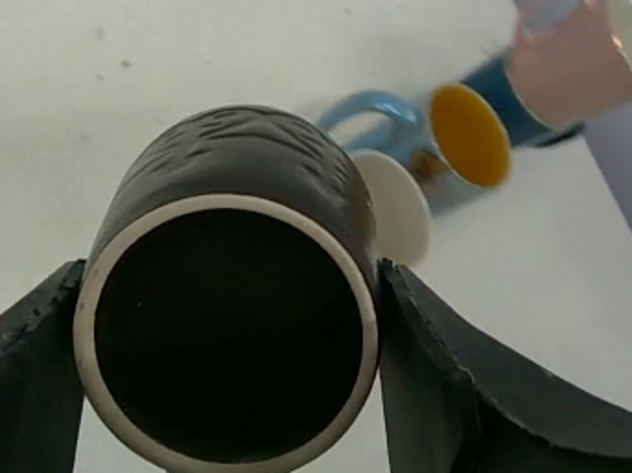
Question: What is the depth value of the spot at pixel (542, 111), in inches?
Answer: I'd say 22.4 in.

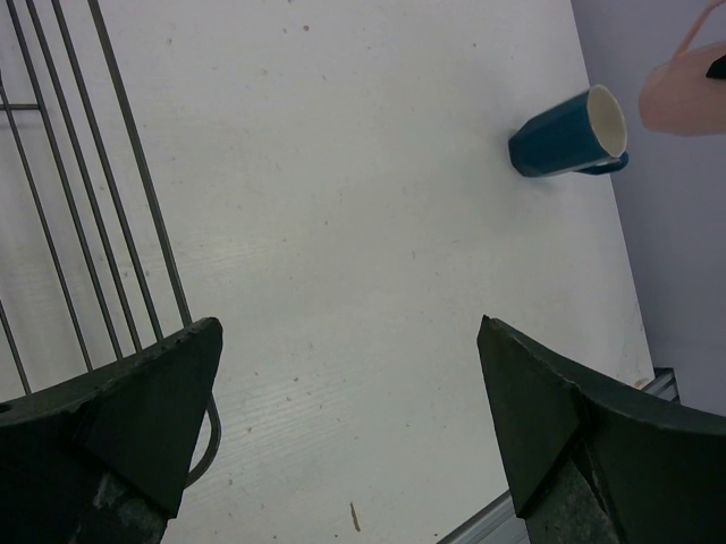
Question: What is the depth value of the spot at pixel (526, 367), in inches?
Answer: I'd say 4.0 in.

